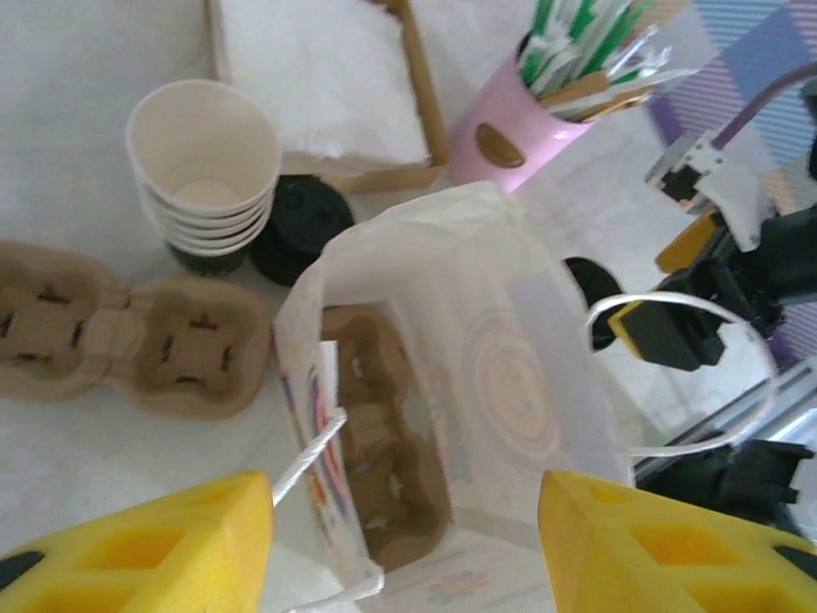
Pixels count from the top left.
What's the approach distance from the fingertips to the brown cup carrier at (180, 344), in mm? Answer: Approximately 286 millimetres
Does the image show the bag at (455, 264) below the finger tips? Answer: No
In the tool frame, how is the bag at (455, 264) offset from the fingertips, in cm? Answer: 3.6 centimetres to the right / 5.0 centimetres down / 24.9 centimetres forward
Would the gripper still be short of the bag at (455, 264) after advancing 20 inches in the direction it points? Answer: No
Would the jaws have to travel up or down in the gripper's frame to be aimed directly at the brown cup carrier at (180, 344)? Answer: Down
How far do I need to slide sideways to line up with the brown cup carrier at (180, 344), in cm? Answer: 18.0 centimetres to the left
